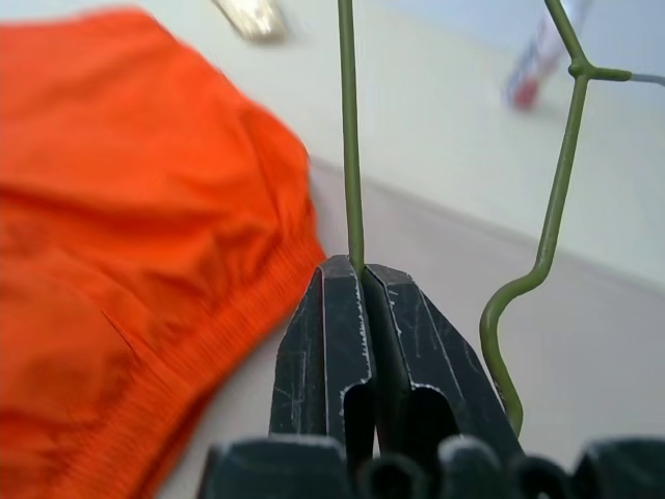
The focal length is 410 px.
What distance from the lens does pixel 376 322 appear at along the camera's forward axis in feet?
0.237

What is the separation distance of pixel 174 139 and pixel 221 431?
0.195 m

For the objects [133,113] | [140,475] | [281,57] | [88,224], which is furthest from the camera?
[281,57]

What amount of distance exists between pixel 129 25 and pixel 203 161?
0.213 metres

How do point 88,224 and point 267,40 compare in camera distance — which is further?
point 267,40

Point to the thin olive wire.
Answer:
[348,135]

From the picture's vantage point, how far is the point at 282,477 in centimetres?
4.6

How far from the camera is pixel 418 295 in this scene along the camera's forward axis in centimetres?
7.3

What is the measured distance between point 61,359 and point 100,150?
0.476 feet

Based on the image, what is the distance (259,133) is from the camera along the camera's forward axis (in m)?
0.289

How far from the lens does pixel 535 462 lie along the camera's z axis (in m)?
0.052

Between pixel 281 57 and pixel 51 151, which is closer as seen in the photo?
pixel 51 151

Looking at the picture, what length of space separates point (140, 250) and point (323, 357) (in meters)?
0.182

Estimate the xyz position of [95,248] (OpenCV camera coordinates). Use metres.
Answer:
(-0.121, 0.001, 0.211)

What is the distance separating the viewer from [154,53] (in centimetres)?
35.7

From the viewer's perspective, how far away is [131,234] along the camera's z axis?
221 mm

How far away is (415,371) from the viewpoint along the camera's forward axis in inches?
2.39

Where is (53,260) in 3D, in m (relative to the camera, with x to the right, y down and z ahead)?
(-0.135, 0.007, 0.200)
